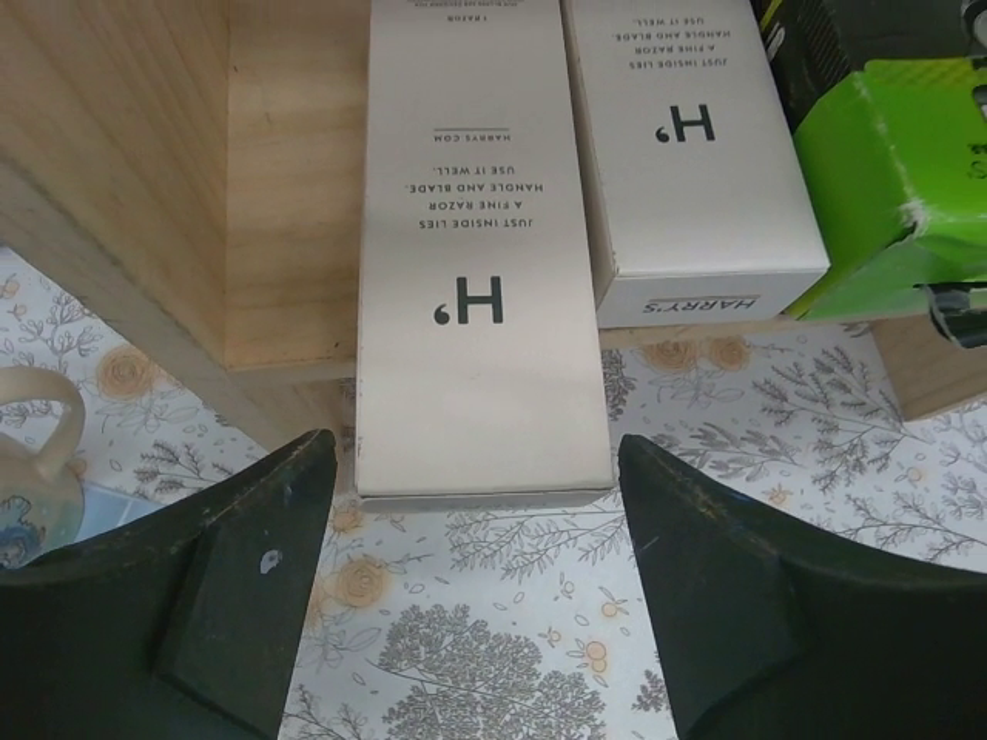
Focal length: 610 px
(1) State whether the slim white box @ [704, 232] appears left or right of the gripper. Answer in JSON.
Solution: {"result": "right"}
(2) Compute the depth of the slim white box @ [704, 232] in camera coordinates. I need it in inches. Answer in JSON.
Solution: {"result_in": 5.9}
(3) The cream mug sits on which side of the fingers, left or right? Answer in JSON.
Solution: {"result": "left"}
